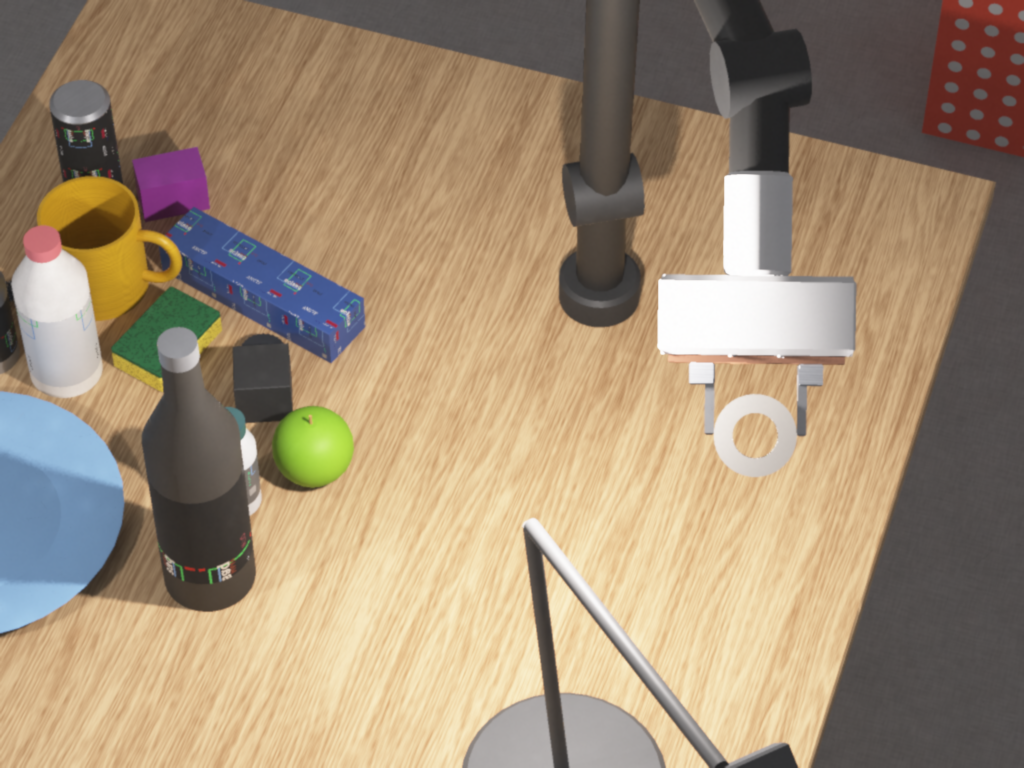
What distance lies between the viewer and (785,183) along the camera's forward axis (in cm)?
205.3

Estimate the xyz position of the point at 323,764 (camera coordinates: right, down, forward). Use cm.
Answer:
(-14.8, 29.9, 231.0)

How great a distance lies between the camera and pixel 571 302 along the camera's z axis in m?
2.57

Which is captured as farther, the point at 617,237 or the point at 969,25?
the point at 969,25

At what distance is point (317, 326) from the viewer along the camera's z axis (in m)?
2.53

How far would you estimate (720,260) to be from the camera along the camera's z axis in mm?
2634

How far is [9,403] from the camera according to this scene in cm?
251.5

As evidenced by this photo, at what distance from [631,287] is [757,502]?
23.3cm

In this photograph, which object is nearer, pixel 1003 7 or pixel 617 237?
pixel 617 237

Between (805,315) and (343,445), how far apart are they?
53.1 cm

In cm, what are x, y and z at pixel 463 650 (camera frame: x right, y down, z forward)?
(-3.9, 21.5, 237.6)

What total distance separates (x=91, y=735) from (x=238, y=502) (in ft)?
0.72

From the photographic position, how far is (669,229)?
2.66 m

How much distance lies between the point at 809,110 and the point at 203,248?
4.066ft

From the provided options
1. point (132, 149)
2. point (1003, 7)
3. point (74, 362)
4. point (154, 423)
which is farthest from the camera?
point (1003, 7)

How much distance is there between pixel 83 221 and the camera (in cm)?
261.1

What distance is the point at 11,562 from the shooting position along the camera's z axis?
2425 mm
